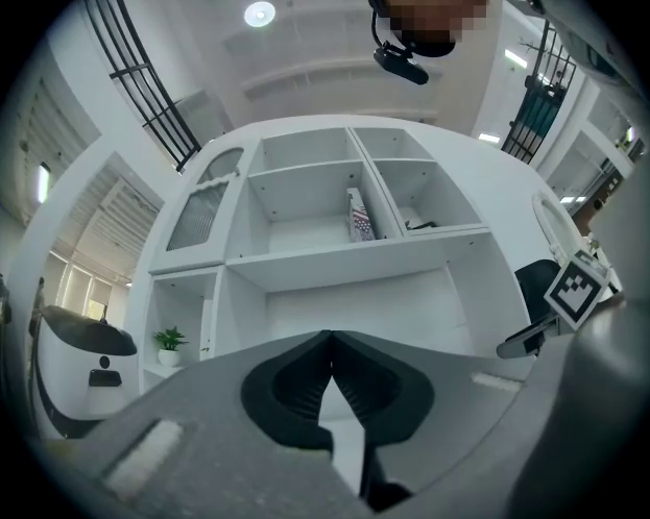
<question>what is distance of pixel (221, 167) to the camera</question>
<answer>approximately 0.502m</answer>
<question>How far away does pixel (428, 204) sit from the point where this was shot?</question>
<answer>approximately 0.549m</answer>
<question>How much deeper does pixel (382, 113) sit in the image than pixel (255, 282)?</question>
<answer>approximately 2.631m</answer>
